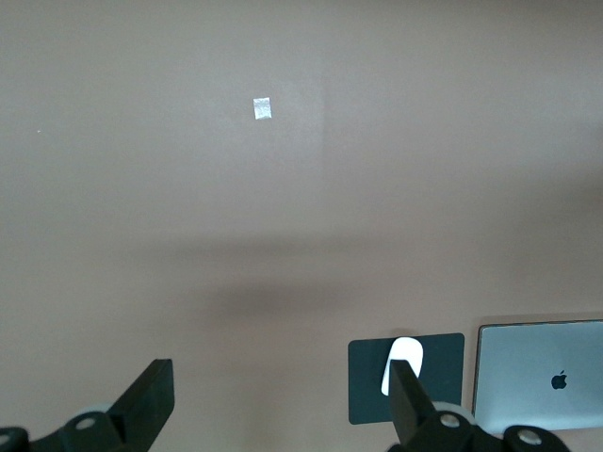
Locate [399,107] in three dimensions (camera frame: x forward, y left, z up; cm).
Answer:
(55.6, -14.6, 18.7)

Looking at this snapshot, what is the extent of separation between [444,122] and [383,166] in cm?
11.5

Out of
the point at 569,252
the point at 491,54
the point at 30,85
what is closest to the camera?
the point at 30,85

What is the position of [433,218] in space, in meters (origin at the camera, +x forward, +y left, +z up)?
(0.592, -0.210, 0.018)

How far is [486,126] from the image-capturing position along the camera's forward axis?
57.1 cm

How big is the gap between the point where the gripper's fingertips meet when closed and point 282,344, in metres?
0.465

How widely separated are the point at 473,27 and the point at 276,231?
0.427 m

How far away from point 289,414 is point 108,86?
1.968 feet

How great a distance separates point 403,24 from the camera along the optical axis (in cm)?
53.4

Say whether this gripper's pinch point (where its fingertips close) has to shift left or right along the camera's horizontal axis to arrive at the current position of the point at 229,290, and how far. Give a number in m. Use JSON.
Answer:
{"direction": "left", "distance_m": 0.110}

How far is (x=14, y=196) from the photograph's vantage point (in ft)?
1.758

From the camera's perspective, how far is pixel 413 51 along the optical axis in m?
0.542

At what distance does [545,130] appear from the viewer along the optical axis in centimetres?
58.0

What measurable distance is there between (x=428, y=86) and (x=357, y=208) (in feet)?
0.703

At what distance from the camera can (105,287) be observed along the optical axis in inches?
22.48

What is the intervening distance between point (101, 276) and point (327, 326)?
0.369 meters

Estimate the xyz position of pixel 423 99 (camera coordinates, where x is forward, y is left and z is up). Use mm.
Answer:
(556, -182, 200)

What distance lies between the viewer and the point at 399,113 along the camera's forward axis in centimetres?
55.8

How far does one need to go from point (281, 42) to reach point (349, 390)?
57.0 centimetres

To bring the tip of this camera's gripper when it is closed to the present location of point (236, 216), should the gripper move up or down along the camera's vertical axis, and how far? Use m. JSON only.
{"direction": "up", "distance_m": 0.084}

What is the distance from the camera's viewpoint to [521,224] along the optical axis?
23.83 inches

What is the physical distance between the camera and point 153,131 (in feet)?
1.758

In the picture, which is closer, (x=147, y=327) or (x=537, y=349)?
(x=147, y=327)

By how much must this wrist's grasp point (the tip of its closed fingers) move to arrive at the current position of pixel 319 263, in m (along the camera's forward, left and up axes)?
(0.426, -0.035, 0.009)

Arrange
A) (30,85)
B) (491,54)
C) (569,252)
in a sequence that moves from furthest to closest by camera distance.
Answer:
(569,252), (491,54), (30,85)

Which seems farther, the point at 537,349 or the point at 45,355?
the point at 537,349
